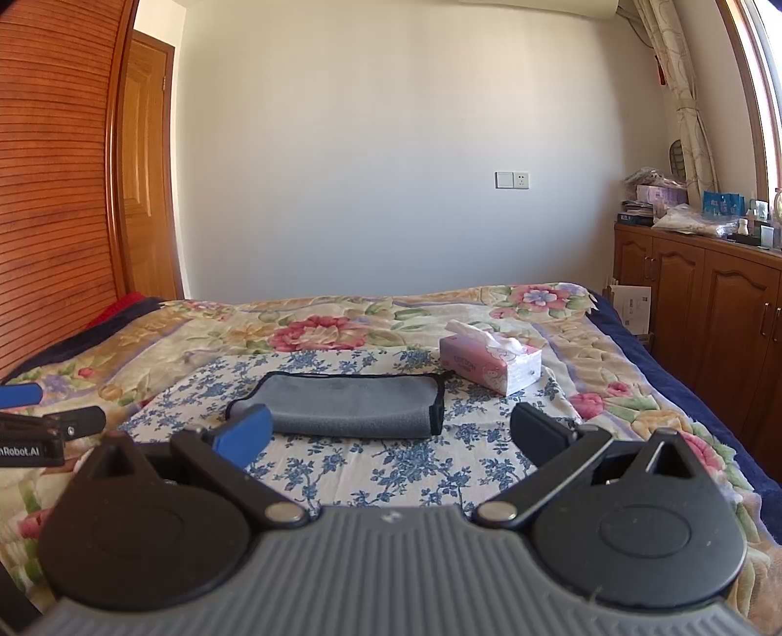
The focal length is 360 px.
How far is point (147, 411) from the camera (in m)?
0.510
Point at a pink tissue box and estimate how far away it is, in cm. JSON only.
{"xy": [503, 372], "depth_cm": 52.0}
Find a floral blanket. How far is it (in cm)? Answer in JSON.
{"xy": [172, 370], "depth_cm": 72.3}
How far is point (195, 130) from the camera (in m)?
1.759
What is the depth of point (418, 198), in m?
1.786
